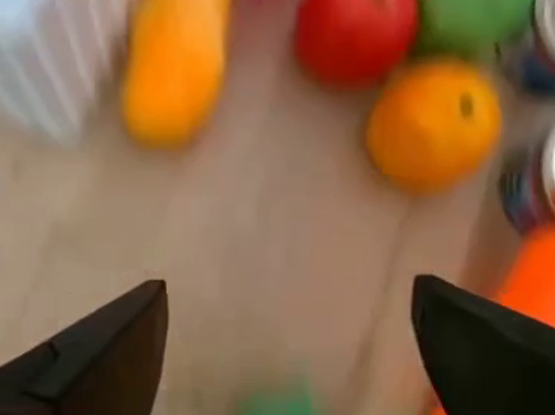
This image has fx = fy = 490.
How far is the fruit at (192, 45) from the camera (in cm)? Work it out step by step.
Real span ≈ 5.2 cm
Opposite edges: (129, 38), (227, 50)
Span in the image = √((227 - 129)² + (50 - 38)²) = 99 px
Distance = focal length · real span / span in the image = 490 · 5.2 / 99 = 25.7 cm
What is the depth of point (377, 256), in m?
0.30
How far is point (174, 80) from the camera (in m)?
0.25
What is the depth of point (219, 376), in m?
0.27
